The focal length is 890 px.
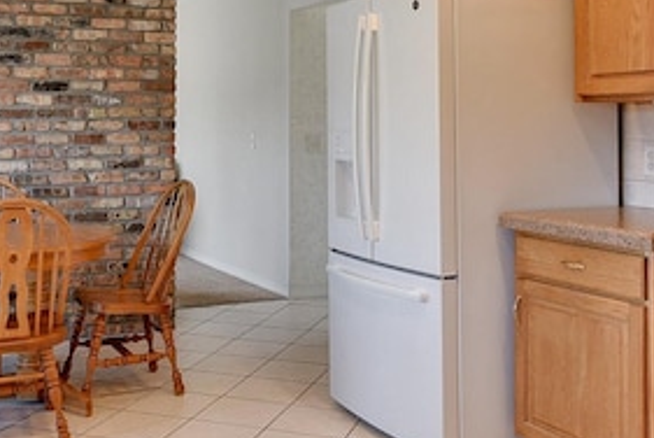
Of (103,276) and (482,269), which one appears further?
(103,276)

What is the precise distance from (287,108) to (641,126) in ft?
10.0

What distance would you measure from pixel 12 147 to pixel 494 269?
2.72 m

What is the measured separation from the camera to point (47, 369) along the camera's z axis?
10.9 feet

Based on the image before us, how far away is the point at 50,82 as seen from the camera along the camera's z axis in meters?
4.68

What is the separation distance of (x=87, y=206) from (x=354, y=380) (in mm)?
2013

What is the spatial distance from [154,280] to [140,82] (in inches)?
57.9

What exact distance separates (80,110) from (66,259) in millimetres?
1746

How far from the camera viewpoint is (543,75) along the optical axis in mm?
3237

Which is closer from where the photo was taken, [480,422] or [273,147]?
[480,422]

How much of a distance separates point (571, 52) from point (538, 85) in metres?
0.19

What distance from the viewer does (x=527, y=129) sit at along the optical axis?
10.6ft

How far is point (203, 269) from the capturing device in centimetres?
741

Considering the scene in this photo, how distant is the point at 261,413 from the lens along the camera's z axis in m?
3.75

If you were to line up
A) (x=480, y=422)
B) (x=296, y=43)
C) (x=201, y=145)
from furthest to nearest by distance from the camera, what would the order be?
(x=201, y=145) → (x=296, y=43) → (x=480, y=422)

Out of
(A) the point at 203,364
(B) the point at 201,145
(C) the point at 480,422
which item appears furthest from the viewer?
(B) the point at 201,145

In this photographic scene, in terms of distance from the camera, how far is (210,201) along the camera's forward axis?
7615 millimetres

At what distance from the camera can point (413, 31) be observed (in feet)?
10.3

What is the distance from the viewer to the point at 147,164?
16.4 feet

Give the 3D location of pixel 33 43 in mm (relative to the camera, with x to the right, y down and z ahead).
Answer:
(-1593, -950, 4612)

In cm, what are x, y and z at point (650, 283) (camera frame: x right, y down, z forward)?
(91, 17, 268)

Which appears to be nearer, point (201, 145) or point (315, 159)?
point (315, 159)

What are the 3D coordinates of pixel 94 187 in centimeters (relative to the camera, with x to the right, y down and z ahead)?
(-130, -17, 485)
